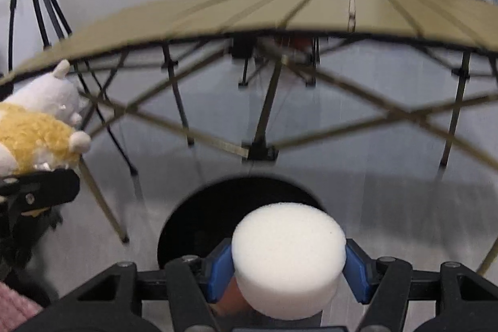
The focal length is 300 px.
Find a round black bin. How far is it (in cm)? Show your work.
Pixel: (208, 217)
Endpoints: (159, 238), (297, 186)
Apparent size = sqrt((297 - 159)^2 + (238 - 186)^2) = 147 px
Physical size: about 19.8 cm
Distance from the camera = focal length * physical size / apparent size = 300 * 19.8 / 147 = 40.4 cm
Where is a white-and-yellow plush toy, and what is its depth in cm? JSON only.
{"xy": [34, 144], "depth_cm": 11.8}
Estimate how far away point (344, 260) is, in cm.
11.7
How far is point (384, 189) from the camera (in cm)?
76.7
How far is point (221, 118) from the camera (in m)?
1.11
